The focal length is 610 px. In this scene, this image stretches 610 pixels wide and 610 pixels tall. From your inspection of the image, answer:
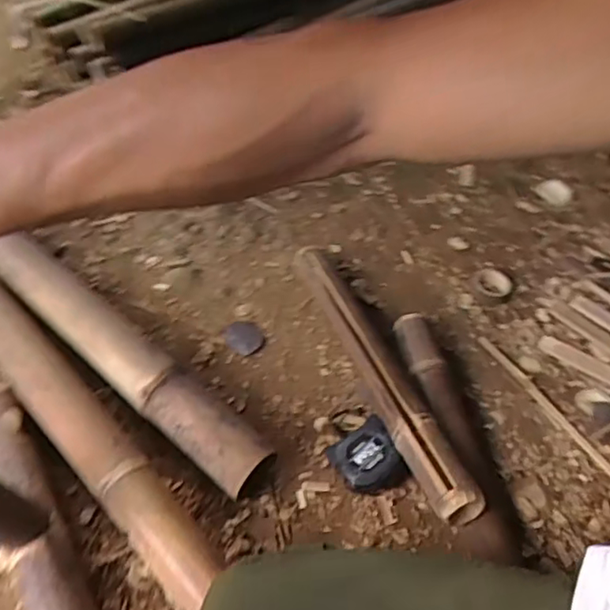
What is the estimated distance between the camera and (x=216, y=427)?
0.729m

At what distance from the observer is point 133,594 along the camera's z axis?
2.244ft

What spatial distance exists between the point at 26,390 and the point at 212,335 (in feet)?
0.845

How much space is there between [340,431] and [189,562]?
0.263m

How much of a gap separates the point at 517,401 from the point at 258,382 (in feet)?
1.177

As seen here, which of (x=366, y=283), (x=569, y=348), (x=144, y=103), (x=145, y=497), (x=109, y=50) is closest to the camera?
(x=144, y=103)

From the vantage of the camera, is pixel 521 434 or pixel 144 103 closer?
pixel 144 103

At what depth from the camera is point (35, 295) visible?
0.857m

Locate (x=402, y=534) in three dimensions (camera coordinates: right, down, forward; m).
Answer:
(0.115, 0.270, 0.718)

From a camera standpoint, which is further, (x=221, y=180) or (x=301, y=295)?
(x=301, y=295)

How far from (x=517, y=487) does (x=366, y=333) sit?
264 mm

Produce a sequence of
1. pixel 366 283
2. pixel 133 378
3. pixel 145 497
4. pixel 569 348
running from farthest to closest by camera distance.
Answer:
pixel 366 283 → pixel 569 348 → pixel 133 378 → pixel 145 497

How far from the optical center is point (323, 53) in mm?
266

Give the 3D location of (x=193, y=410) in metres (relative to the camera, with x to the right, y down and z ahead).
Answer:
(-0.136, 0.128, 0.740)

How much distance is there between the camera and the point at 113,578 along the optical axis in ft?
2.289

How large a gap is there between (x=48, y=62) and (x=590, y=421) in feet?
3.920

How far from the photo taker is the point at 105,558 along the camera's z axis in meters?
0.700

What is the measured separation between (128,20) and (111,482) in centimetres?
84.4

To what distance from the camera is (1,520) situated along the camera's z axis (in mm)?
612

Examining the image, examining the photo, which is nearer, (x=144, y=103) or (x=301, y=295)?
(x=144, y=103)

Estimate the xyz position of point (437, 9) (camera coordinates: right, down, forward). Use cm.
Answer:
(5.9, -13.2, 27.2)

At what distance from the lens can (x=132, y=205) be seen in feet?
0.981

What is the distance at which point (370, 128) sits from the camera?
0.910ft
